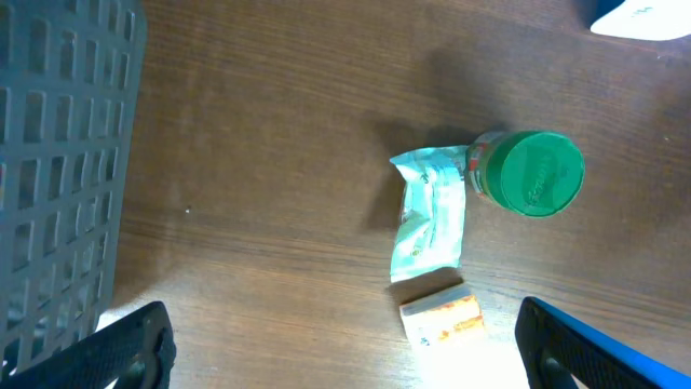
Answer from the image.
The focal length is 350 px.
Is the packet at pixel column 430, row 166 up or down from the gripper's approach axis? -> In gripper coordinates, pointing straight at the packet at pixel column 430, row 166 requires the gripper to move down.
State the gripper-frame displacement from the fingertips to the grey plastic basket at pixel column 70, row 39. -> The end effector reaches the grey plastic basket with its fingertips after moving 16.8 cm left, 6.4 cm up and 16.1 cm forward.
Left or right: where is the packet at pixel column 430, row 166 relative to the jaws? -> In this image, the packet at pixel column 430, row 166 sits on the gripper's right.
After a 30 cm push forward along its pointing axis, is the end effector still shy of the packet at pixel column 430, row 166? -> no
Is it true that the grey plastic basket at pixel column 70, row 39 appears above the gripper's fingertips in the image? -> Yes.
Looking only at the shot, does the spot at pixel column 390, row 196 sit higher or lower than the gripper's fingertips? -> In the shot, the spot at pixel column 390, row 196 appears higher than the gripper's fingertips.
